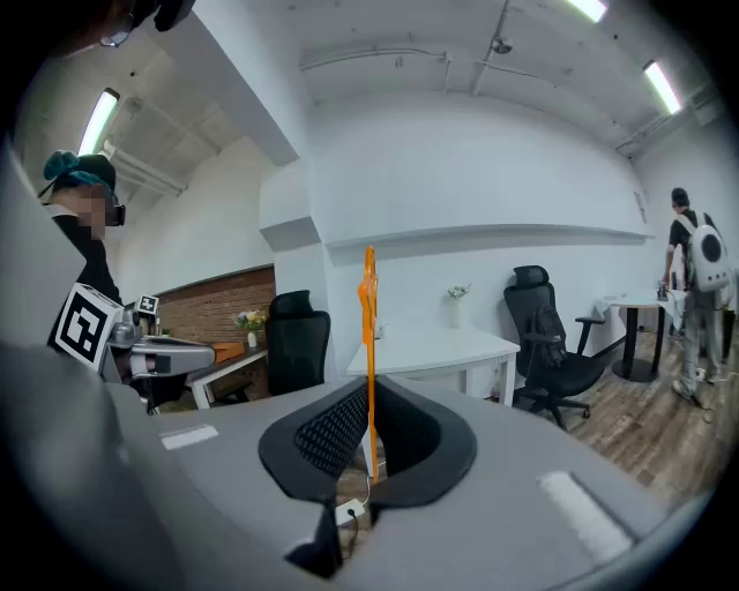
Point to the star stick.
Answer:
[370,335]

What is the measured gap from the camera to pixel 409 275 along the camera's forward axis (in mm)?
1273

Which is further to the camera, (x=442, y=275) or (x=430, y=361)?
(x=442, y=275)

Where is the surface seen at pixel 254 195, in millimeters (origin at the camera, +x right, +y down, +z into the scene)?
(-1053, -877, 1290)

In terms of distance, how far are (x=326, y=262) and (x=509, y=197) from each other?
1509 mm

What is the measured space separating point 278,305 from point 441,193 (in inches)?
53.78

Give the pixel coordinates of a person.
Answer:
(698, 287)

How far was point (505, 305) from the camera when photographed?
46.66 inches

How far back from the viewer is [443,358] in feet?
2.36

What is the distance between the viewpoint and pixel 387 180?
1.16 metres

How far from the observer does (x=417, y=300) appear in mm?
1262

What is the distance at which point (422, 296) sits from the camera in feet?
4.13

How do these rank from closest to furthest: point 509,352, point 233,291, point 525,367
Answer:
point 509,352 < point 525,367 < point 233,291

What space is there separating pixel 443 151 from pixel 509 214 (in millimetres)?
717

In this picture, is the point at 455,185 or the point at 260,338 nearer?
the point at 455,185

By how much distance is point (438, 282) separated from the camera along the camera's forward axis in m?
1.25

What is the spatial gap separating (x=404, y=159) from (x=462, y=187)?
1.607 ft

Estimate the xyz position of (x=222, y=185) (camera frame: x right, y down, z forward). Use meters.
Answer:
(-1.570, -1.133, 1.333)

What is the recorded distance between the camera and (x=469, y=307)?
47.98 inches
